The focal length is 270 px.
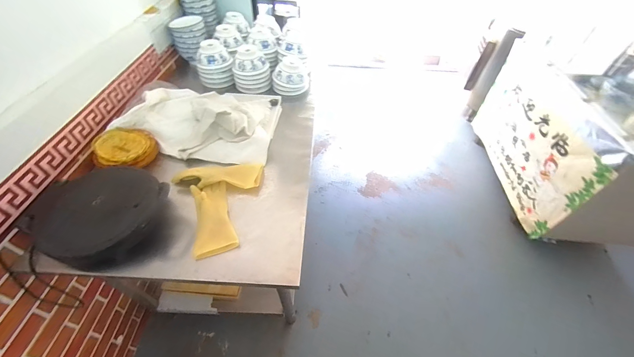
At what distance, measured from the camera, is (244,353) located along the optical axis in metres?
1.231

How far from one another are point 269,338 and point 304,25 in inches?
91.90

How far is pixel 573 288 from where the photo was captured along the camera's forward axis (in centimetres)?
143.0

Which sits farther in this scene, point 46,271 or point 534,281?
point 534,281

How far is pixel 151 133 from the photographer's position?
1.007 metres

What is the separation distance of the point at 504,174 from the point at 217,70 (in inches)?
74.89

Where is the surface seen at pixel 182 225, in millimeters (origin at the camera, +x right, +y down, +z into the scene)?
(-419, 147, 827)

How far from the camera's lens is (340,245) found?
1.680 m

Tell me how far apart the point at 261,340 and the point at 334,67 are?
2.303m

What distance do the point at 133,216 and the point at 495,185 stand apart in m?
2.118

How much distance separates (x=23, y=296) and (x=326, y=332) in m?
1.131

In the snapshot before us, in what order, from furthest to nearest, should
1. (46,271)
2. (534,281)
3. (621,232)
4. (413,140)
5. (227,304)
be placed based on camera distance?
1. (413,140)
2. (534,281)
3. (621,232)
4. (227,304)
5. (46,271)

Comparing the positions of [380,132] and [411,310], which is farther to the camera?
[380,132]

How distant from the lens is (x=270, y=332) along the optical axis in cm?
128.3

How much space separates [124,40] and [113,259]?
929 millimetres

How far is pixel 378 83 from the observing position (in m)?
2.653

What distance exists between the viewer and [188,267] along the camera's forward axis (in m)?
0.752

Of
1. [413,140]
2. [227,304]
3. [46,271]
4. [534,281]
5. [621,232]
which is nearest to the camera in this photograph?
[46,271]

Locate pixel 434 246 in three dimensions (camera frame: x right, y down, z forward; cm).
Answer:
(70.6, 40.7, 160.1)

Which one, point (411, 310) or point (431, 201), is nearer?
point (411, 310)

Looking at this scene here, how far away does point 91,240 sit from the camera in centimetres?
67.4

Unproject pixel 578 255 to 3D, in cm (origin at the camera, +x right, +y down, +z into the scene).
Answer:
(142.8, 42.2, 145.0)

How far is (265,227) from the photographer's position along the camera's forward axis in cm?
80.9
